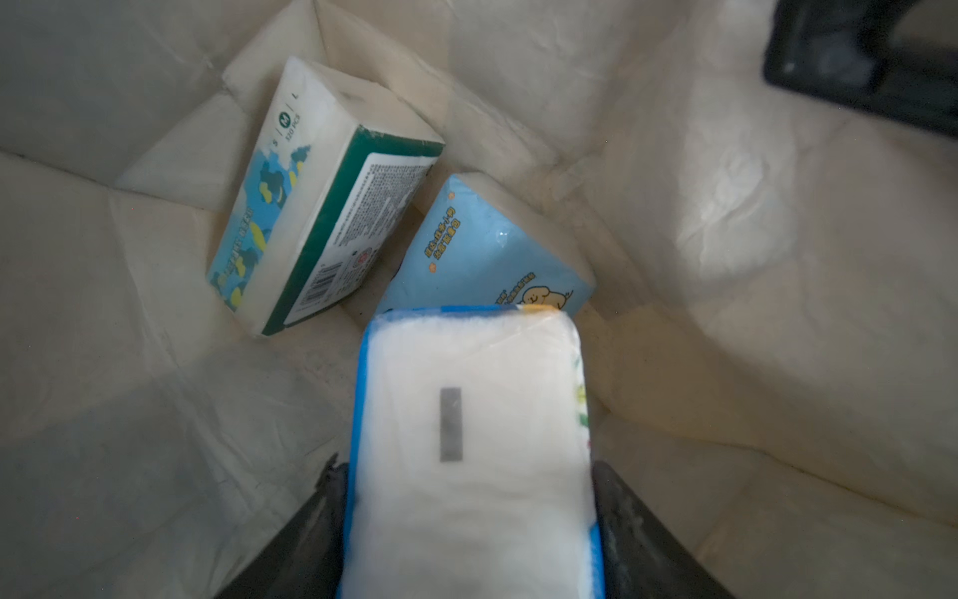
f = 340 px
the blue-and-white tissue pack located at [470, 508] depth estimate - 3.1 inches
